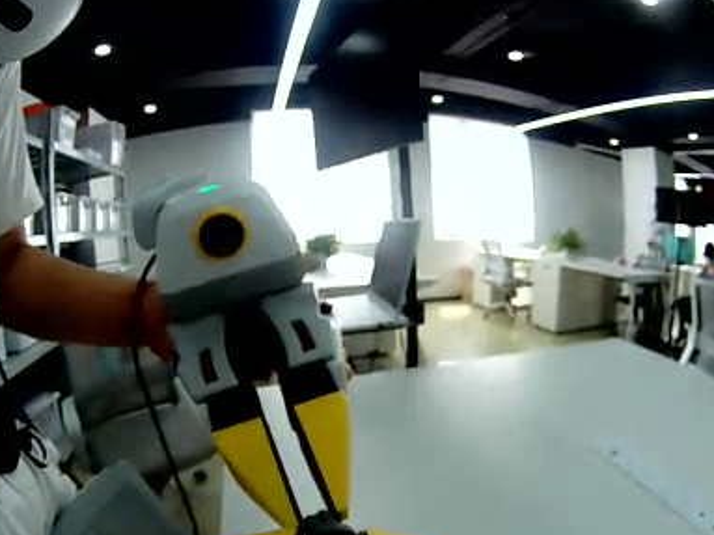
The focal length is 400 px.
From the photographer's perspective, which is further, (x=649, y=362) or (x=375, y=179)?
(x=375, y=179)

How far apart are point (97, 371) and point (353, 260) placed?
9.242 ft

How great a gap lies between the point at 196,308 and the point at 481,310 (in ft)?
15.927

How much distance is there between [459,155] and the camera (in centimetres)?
506.0

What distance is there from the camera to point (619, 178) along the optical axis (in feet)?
18.338

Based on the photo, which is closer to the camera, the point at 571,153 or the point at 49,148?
the point at 49,148

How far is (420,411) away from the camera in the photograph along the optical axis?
69.7 cm

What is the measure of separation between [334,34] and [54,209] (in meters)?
2.883

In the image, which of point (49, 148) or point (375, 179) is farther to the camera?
point (375, 179)

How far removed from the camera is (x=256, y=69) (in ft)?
11.290

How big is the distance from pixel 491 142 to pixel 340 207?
2.373 m

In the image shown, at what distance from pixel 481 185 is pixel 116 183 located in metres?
4.337

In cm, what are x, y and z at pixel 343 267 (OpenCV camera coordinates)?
(-11.0, 0.0, 341.6)

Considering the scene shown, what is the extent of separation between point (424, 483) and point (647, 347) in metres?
4.202

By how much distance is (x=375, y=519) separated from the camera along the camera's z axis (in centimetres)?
40.6

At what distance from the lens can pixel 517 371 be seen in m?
0.872

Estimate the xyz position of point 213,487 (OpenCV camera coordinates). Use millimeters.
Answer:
(-620, 939, 1441)

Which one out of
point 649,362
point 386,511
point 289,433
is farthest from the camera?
point 649,362

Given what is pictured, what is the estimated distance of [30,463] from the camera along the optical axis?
182 mm

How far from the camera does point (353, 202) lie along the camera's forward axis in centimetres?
469.8

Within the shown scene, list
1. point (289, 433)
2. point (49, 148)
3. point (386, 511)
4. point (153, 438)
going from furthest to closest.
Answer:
point (49, 148) > point (153, 438) > point (289, 433) > point (386, 511)

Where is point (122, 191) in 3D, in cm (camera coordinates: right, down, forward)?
(-201.0, -76.2, 300.5)

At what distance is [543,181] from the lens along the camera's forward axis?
5319 mm
